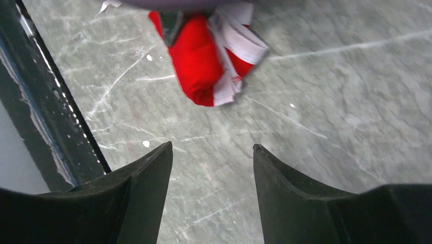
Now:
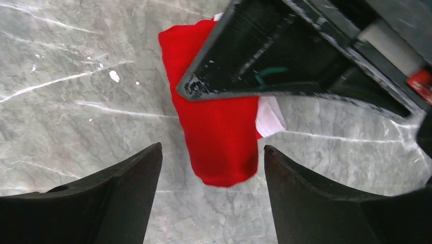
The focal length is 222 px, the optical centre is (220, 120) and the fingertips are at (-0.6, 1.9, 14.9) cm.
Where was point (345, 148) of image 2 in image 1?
[376, 55]
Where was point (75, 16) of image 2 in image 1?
[128, 33]
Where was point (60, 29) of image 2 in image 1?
[124, 42]
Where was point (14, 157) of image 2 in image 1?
[118, 121]
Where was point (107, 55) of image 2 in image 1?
[143, 47]
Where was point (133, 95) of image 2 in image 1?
[160, 66]
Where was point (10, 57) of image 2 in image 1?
[110, 65]
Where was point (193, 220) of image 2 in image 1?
[230, 167]
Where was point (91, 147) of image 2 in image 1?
[148, 107]
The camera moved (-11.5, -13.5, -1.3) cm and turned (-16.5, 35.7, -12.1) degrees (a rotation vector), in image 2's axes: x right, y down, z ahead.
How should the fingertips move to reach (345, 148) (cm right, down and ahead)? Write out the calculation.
Same point in image 1: (376, 55)
Lens distortion: small
Corrected for the turn = (376, 55) rotated by (16.5, -35.7, 12.1) degrees = (239, 17)
Disparity in y = 17 − 148 = -131 px
Pixels from centre = 17 − 120 = -103 px
Depth = (focal length × move down − pixels from centre × move ahead) ÷ disparity = (222 × (-13.5) − (-103) × (-1.3)) ÷ (-131) = (-2997 − 133.9) ÷ (-131) = -3130.9 ÷ (-131) = 23.9 cm
Right of the camera ≈ 13.7 cm
Down from the camera ≈ 3.0 cm
From the fingertips = (right, down, depth) − fingertips = (13.7, 3.0, 23.9) − (-0.6, 1.9, 14.9) = (14.3, 1.1, 9.0) cm
Is that point where the fingertips would close? no
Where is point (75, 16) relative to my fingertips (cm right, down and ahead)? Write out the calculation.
Same point in image 1: (128, 33)
Lens distortion: small
Corrected for the turn = (128, 33) rotated by (16.5, -35.7, 12.1) degrees = (-158, -247)
Disparity in y = -247 − 16 = -263 px
Pixels from centre = -247 − 120 = -367 px
Depth = (focal length × move down − pixels from centre × move ahead) ÷ disparity = (222 × (-13.5) − (-367) × (-1.3)) ÷ (-263) = (-2997 − 477.1) ÷ (-263) = -3474.1 ÷ (-263) = 13.2 cm
Right of the camera = (x − centre x) × depth ÷ focal length = (75 − 220) × 13.2 ÷ 222 = -8.6 cm
Down from the camera = (y − centre y) × depth ÷ focal length = (16 − 120) × 13.2 ÷ 222 = -6.2 cm
From the fingertips = (right, down, depth) − fingertips = (-8.6, -6.2, 13.2) − (-0.6, 1.9, 14.9) = (-8.0, -8.1, -1.7) cm
Is that point where the fingertips would close? no
